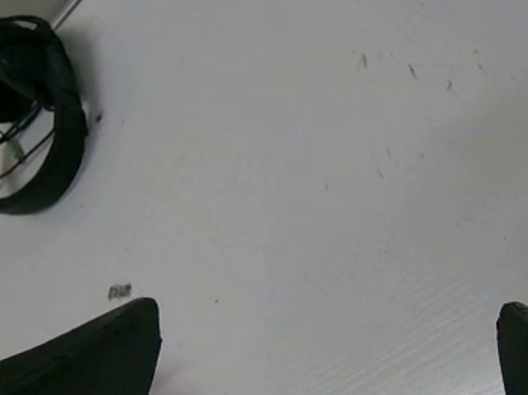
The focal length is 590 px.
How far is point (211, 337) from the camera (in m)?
0.40
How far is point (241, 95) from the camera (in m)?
0.43
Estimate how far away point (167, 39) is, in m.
0.49
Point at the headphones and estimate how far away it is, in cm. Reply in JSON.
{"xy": [12, 71], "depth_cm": 50.3}
